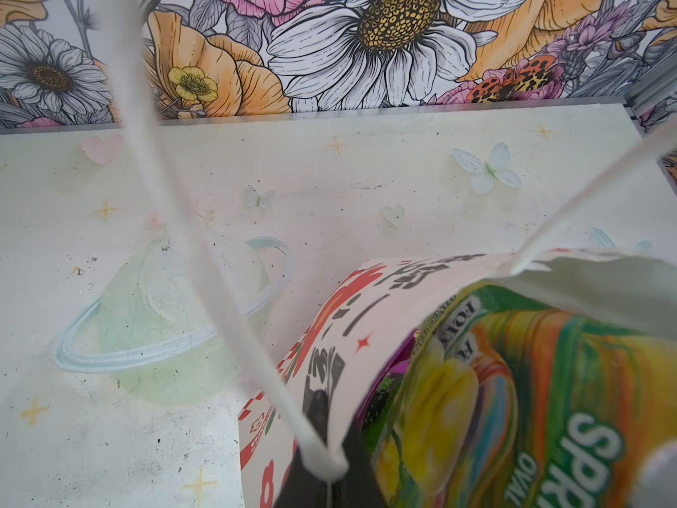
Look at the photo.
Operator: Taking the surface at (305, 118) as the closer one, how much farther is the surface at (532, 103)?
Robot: 0.100 meters.
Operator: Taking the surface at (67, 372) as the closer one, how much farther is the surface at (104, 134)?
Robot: 0.090 meters.
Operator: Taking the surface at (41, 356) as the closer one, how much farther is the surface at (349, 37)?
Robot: 0.066 meters.
